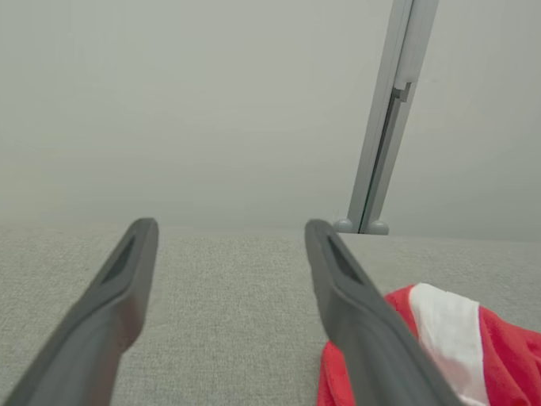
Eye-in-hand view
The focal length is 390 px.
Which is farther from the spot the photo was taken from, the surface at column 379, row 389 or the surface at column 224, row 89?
the surface at column 224, row 89
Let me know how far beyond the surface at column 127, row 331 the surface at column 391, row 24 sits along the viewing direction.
roughly 55.1 cm
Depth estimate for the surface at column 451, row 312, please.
roughly 23.2 cm
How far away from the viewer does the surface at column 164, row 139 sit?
roughly 67.8 cm
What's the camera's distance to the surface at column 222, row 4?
roughly 59.4 cm
